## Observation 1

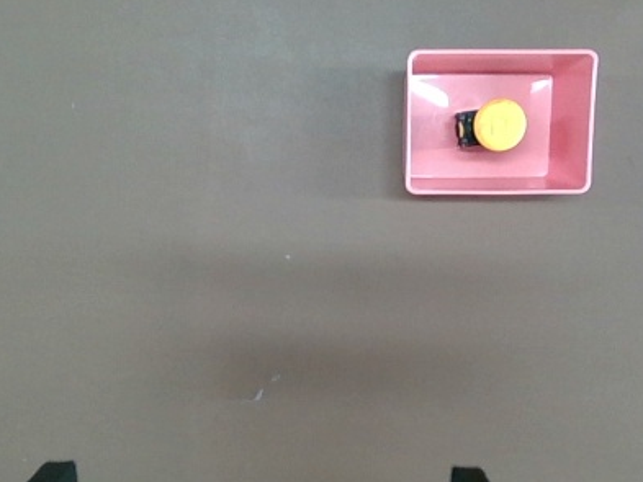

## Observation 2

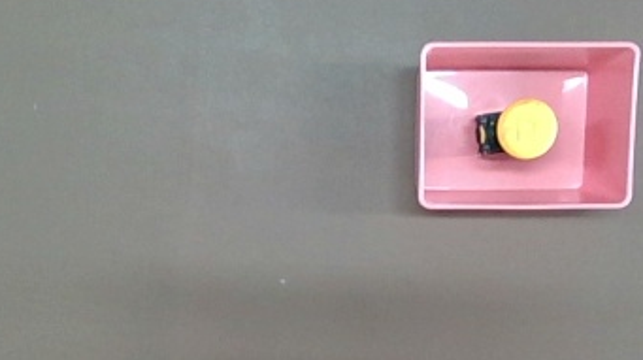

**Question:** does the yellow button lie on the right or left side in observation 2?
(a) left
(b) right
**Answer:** (b) right

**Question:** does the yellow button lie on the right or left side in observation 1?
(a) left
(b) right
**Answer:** (b) right

